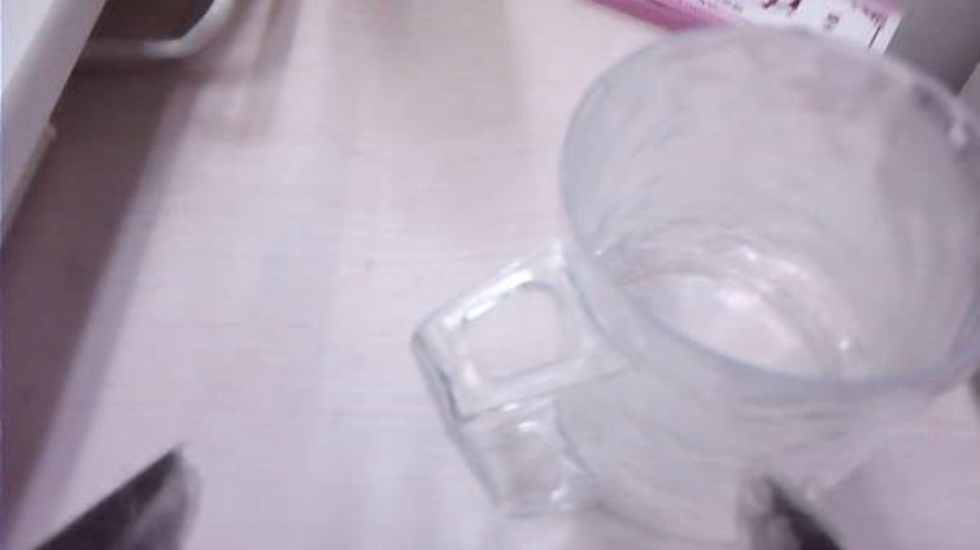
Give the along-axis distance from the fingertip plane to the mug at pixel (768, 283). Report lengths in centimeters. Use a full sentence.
The forward offset of the mug at pixel (768, 283) from the gripper's fingertips along the tool axis is 10.5cm.
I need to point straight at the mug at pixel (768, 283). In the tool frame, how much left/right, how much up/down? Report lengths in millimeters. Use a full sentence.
To center the mug at pixel (768, 283) on the tool axis, the gripper moves 73mm to the right and 45mm down.
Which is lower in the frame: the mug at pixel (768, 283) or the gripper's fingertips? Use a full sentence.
The gripper's fingertips are lower in the frame.
